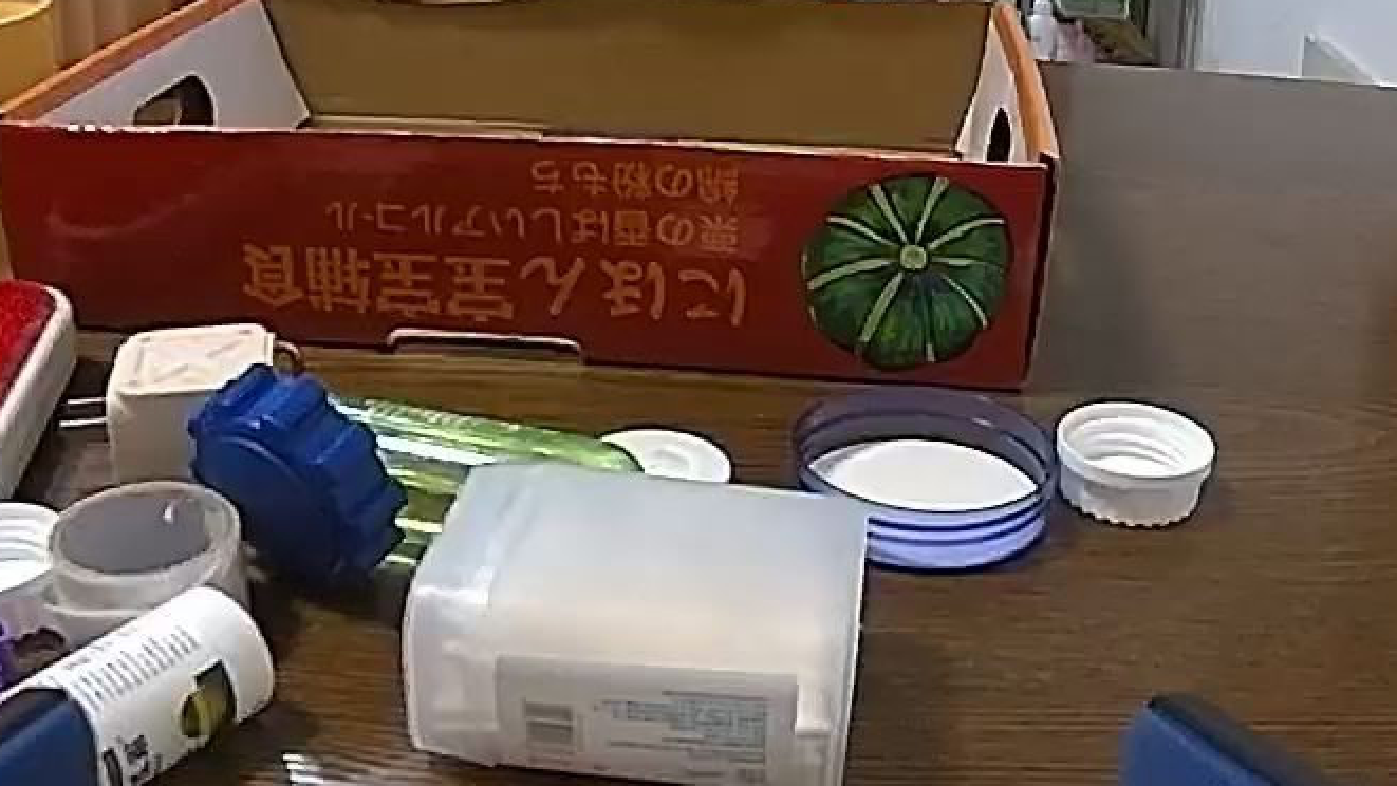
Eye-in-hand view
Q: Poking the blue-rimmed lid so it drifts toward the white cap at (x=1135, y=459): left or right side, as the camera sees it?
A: left
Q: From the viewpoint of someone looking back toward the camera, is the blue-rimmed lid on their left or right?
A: left
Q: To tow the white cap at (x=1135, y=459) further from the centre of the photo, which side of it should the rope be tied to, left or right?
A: right
